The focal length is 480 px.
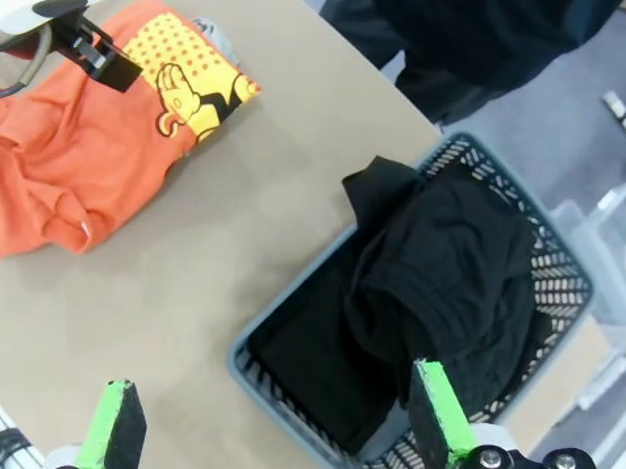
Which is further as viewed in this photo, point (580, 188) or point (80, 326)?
point (580, 188)

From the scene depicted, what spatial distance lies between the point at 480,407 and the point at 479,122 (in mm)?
1365

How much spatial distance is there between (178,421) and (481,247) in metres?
0.353

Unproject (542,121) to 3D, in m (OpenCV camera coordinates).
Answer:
(0.836, -0.420, 1.583)

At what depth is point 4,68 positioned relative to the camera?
494 mm

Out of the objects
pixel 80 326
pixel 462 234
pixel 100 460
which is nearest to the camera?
pixel 100 460

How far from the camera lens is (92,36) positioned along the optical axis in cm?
31.4

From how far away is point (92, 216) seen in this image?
1.462ft

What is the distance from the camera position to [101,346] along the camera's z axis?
1.549 ft

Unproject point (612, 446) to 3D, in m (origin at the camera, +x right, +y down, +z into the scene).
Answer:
(1.145, 0.780, 1.438)

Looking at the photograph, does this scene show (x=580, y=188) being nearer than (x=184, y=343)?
No

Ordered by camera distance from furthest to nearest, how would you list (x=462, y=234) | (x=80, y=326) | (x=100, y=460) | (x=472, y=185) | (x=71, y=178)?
(x=80, y=326) → (x=71, y=178) → (x=472, y=185) → (x=462, y=234) → (x=100, y=460)

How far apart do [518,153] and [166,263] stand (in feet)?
4.613

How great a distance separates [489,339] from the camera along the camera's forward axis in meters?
0.359

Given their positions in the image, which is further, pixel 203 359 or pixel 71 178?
pixel 203 359

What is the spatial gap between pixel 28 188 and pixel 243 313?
26.2cm

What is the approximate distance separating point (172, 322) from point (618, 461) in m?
1.742

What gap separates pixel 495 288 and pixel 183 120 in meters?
0.323

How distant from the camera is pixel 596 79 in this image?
164.8cm

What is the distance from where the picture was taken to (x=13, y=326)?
1.512ft

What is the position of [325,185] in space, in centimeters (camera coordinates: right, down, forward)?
(1.4, -5.3, 52.3)

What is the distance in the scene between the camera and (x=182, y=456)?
18.37 inches

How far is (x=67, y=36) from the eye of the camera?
29.1 cm
